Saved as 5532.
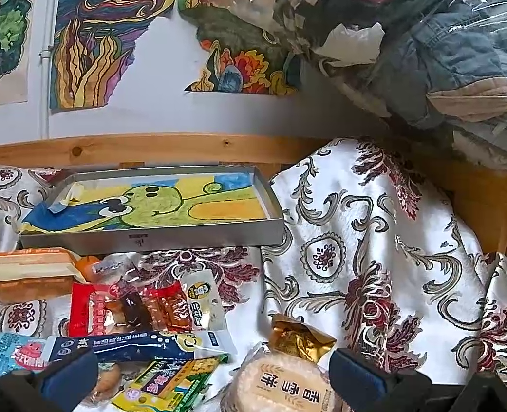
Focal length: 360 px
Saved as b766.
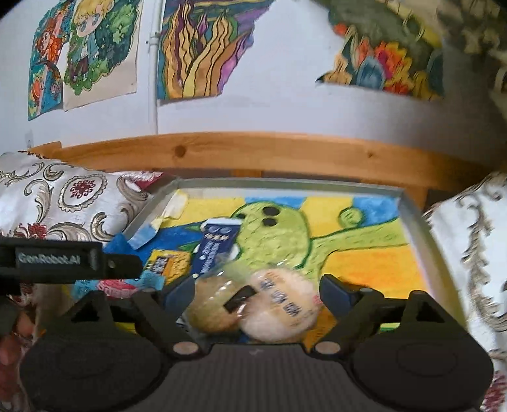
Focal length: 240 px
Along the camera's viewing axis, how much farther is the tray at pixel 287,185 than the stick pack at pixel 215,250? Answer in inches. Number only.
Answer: 3.3
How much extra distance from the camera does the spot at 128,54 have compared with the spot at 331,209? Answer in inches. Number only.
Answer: 2.5
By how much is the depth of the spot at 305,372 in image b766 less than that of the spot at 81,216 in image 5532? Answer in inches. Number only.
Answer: 19.1
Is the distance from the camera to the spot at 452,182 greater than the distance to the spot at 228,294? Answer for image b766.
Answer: yes
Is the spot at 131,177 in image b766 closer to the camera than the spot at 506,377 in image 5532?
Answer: no
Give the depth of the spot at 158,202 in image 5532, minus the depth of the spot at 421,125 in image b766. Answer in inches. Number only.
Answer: 10.0
